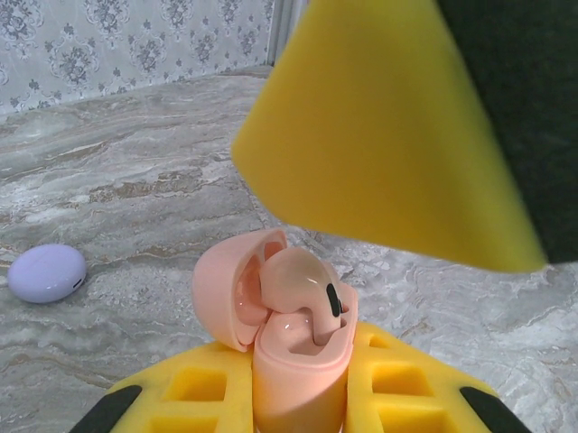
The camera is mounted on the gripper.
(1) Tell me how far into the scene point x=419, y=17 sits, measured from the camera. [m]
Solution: 0.028 m.
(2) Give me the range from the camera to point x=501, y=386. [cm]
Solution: 27.6 cm.
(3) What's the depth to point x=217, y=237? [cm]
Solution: 34.1 cm.
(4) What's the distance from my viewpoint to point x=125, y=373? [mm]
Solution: 231 mm.
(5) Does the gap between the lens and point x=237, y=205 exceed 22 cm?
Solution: Yes.
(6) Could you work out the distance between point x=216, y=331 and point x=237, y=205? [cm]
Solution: 31.7 cm.
